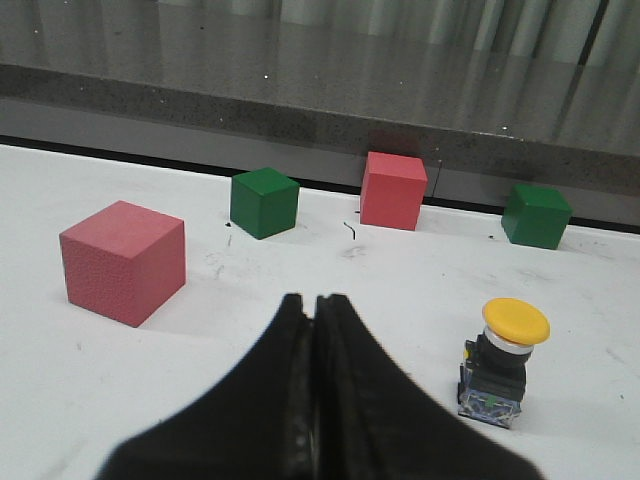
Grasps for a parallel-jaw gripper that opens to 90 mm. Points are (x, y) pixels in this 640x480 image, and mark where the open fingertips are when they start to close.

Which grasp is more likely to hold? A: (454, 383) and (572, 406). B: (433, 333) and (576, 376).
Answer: B

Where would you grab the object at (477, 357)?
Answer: [[453, 332], [552, 378]]

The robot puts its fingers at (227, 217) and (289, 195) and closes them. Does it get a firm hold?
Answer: Yes

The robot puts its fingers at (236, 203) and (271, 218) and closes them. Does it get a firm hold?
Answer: No

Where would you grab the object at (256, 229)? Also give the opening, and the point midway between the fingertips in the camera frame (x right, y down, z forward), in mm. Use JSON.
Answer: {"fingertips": [[223, 193], [272, 235]], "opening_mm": 89, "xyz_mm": [-71, -4, 466]}

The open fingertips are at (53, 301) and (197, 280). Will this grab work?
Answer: No

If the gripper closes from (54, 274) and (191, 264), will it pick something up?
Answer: Yes

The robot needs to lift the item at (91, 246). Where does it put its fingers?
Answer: [[56, 269], [190, 256]]

